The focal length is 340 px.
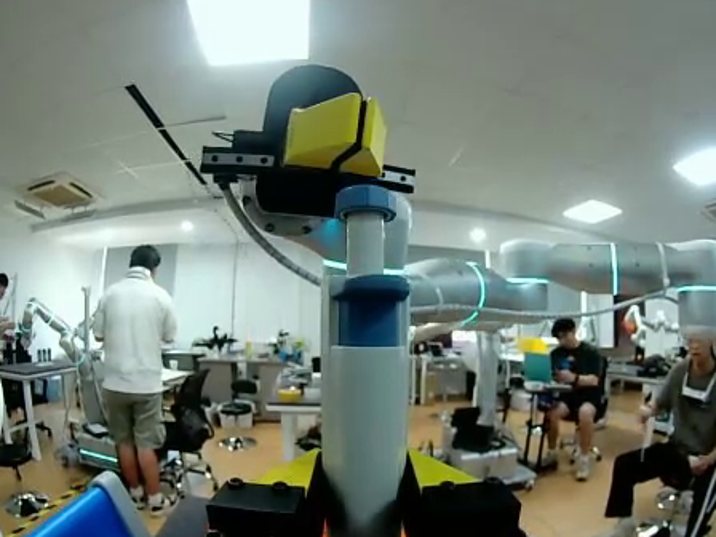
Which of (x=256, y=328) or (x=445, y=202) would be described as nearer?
(x=445, y=202)

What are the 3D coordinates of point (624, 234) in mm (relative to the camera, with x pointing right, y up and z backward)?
(4225, 758, -4216)

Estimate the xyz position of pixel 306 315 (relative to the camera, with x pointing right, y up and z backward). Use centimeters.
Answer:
(-79.5, -71.4, -512.6)

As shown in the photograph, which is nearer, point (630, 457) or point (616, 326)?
point (630, 457)

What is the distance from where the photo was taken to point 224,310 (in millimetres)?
5040

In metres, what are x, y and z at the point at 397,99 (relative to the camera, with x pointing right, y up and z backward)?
(0.261, 1.176, -2.131)

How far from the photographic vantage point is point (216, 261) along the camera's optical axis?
5.180m

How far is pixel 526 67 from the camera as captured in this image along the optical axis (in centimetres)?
159.9

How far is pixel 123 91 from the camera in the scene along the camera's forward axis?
1.616m

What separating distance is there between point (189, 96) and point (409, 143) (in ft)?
5.747

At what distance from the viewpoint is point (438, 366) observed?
14.564 ft

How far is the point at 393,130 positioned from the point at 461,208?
189.8 cm

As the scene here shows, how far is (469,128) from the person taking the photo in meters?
2.409

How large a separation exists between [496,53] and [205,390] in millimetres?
4309

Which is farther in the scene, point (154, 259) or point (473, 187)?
point (473, 187)

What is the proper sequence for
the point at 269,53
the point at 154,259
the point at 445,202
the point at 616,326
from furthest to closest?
the point at 616,326, the point at 445,202, the point at 154,259, the point at 269,53

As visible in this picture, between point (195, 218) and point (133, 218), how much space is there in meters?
0.874

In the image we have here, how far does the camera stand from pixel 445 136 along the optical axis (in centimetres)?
257.1

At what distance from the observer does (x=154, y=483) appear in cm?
142.1

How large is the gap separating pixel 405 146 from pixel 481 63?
3.891 ft

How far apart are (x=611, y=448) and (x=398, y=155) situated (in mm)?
3504

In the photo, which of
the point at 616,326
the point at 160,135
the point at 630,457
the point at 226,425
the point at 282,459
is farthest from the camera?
the point at 616,326

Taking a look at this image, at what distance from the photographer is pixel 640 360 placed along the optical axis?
2.429 metres
